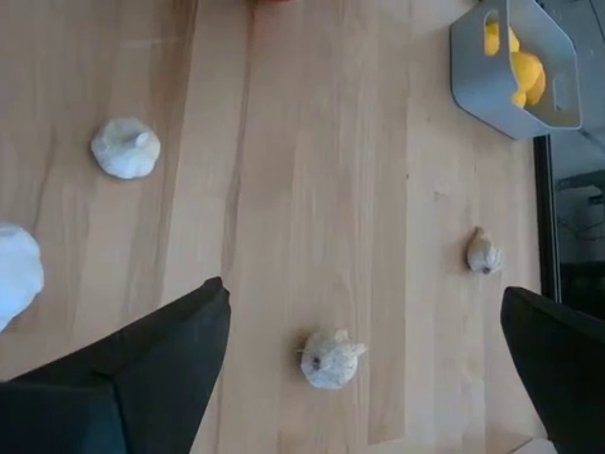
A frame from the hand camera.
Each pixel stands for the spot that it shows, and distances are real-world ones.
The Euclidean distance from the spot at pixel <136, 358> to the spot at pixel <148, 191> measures 22 centimeters.
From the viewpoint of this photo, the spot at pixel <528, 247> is 57 centimeters away.
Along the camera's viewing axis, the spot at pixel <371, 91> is 41 centimeters out.
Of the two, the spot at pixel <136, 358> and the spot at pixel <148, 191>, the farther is the spot at pixel <148, 191>.
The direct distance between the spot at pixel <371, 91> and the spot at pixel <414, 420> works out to 33 centimeters.
